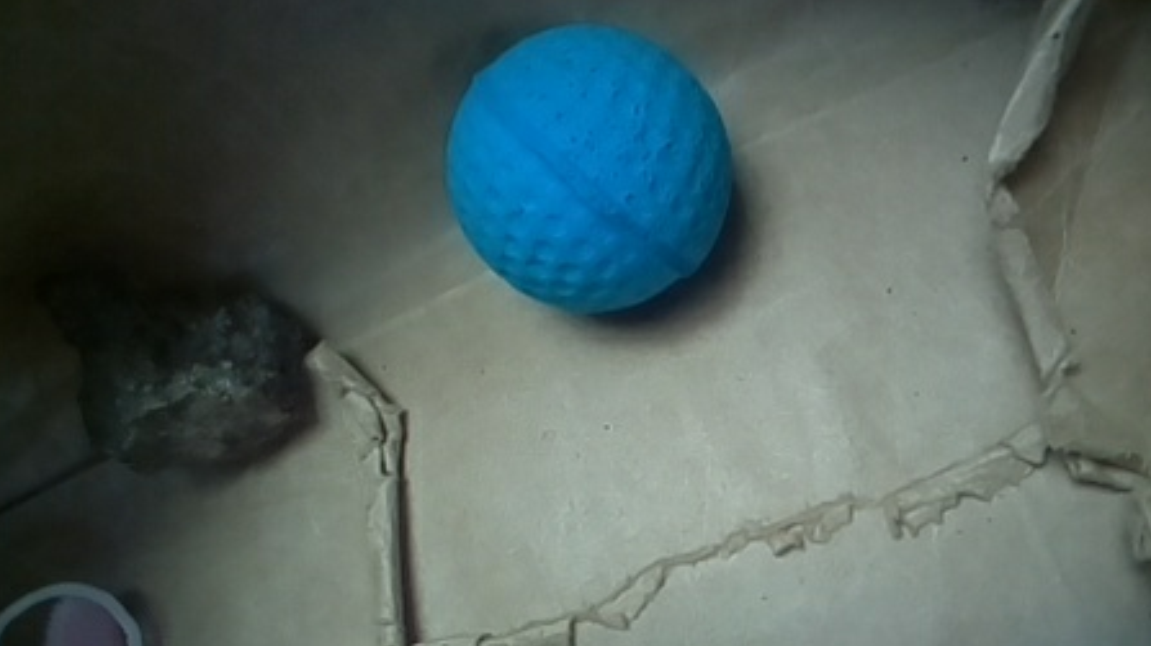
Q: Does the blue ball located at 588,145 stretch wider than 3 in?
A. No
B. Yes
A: A
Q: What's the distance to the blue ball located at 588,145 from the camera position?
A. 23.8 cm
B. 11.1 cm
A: B
